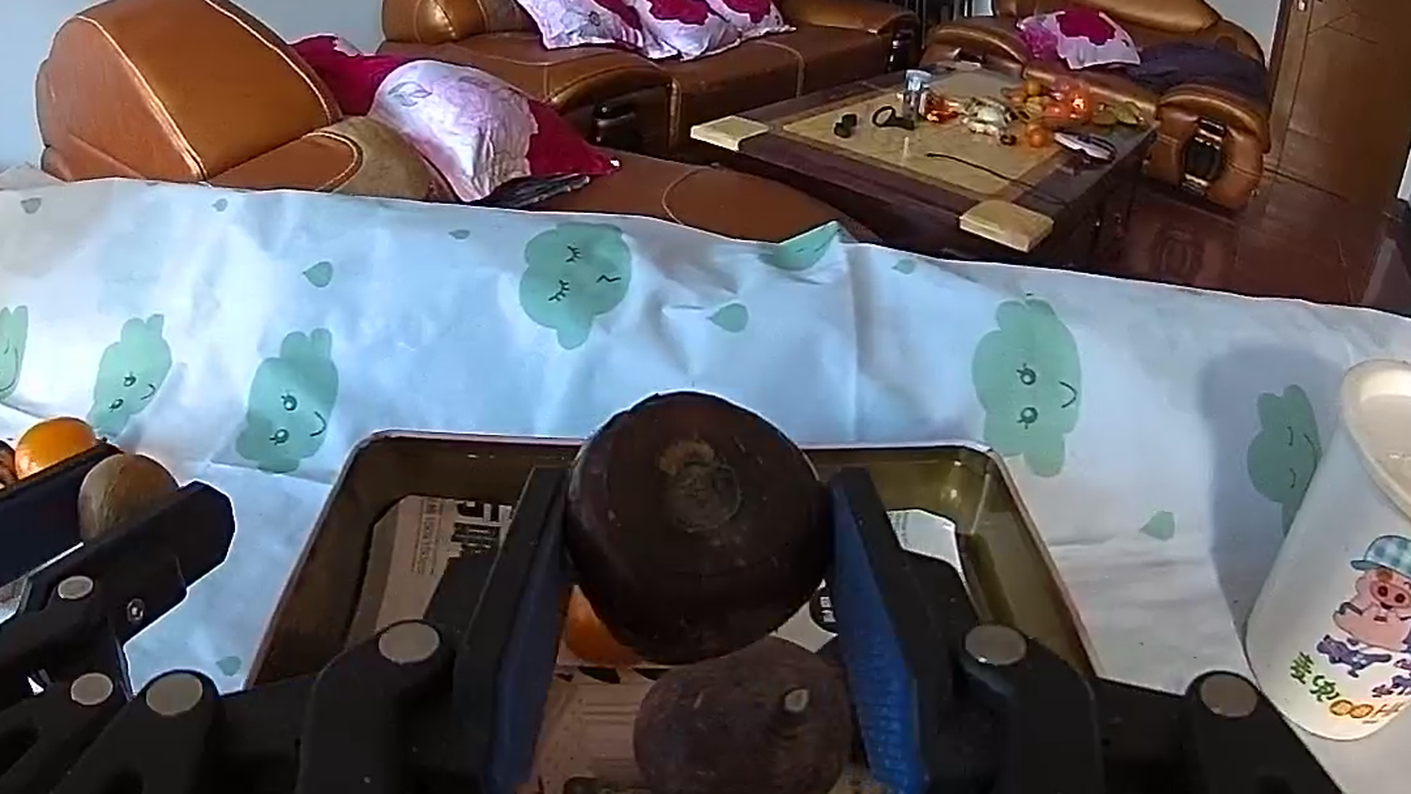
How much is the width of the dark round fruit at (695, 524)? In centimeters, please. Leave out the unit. 3.7
